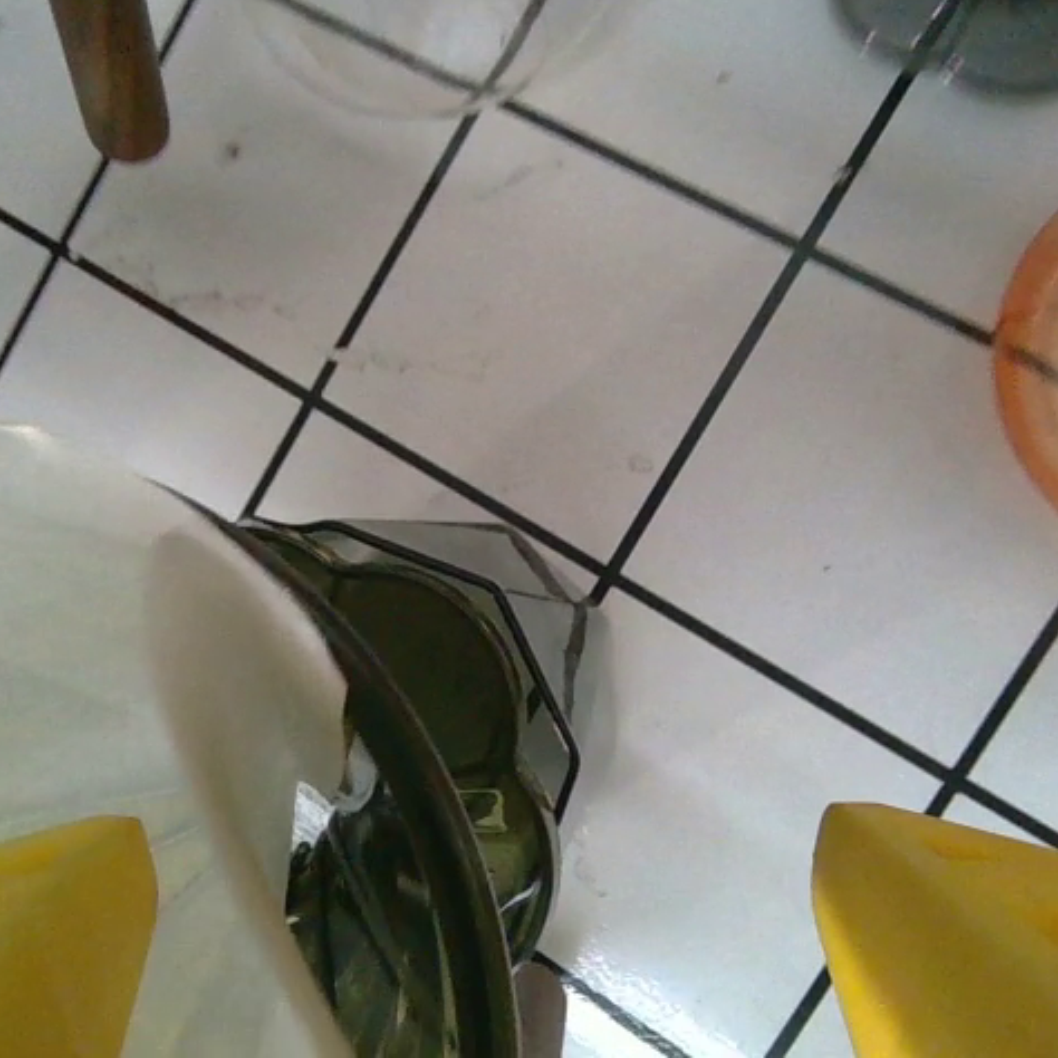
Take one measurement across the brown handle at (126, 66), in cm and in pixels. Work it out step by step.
Actual span ≈ 2.1 cm
Edge pixels: (72, 80), (159, 58)
Span in pixels = √((159 - 72)² + (80 - 58)²) = 90 px
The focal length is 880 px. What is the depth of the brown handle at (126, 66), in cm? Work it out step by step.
Depth = focal length × actual span / span in pixels = 880 × 2.1 / 90 = 20.5 cm
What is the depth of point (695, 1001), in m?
0.231
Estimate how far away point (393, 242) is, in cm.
25.5
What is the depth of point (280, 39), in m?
0.264
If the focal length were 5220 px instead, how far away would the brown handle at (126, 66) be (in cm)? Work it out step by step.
Depth = focal length × actual span / span in pixels = 5220 × 2.1 / 90 = 121.8 cm
